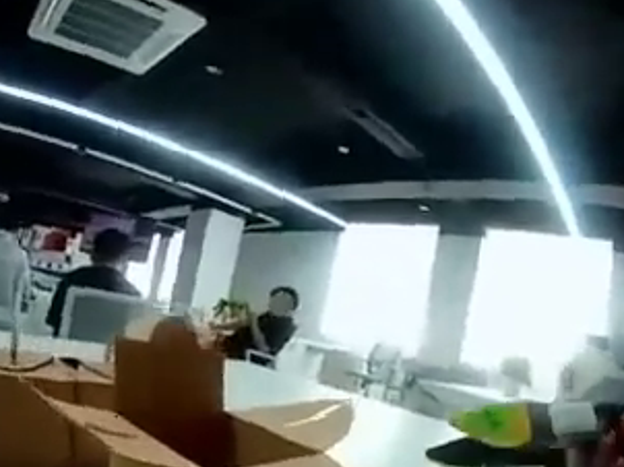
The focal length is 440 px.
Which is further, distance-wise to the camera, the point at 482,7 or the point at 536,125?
the point at 536,125

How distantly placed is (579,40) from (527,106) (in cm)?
65.2

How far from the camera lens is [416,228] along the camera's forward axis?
17.315ft

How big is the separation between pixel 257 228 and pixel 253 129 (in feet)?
8.34

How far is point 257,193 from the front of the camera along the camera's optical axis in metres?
5.48

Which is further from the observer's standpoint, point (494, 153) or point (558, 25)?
point (494, 153)

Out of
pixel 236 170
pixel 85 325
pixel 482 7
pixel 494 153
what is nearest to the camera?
pixel 85 325

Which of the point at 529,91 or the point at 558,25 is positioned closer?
the point at 558,25

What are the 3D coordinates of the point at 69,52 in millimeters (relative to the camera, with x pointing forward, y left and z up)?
(2809, 1780, 1534)

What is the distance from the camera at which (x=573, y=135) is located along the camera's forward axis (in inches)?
113.37

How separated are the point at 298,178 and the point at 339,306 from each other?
167.7 centimetres

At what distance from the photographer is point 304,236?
19.574 ft

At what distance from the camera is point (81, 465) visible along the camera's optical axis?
0.919ft

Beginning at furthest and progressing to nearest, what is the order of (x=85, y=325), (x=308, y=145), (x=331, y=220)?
1. (x=331, y=220)
2. (x=308, y=145)
3. (x=85, y=325)

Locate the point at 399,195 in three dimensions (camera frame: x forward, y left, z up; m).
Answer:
(4.731, -0.954, 0.443)

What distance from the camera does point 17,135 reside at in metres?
4.28

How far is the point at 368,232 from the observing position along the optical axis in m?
5.59

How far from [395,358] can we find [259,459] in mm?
4768

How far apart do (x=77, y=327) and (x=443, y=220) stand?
14.187 ft

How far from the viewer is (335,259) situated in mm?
5682

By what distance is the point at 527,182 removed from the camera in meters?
3.94

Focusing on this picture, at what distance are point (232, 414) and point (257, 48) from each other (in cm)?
294.5

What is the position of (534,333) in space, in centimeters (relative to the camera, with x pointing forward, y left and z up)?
(408.4, -235.2, -91.7)
